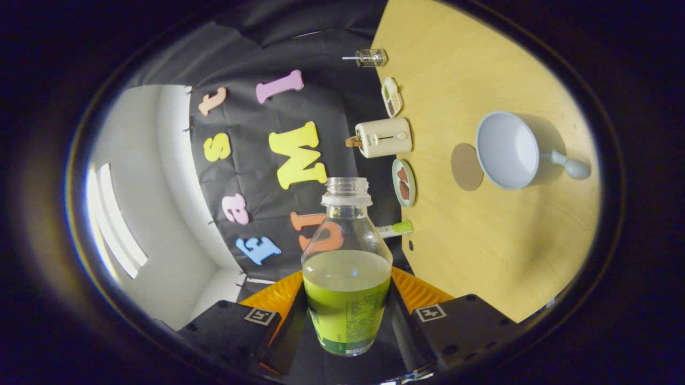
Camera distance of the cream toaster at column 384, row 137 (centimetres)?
About 49.0 centimeters
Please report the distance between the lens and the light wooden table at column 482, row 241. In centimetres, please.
About 25.6 centimeters
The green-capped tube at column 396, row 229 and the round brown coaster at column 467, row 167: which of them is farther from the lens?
The green-capped tube
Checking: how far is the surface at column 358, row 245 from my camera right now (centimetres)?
About 10.3 centimeters
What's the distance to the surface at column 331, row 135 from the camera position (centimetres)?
About 78.1 centimeters
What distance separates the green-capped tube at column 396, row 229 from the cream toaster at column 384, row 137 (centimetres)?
About 41.7 centimeters
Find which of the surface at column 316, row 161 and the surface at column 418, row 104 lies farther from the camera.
The surface at column 316, row 161
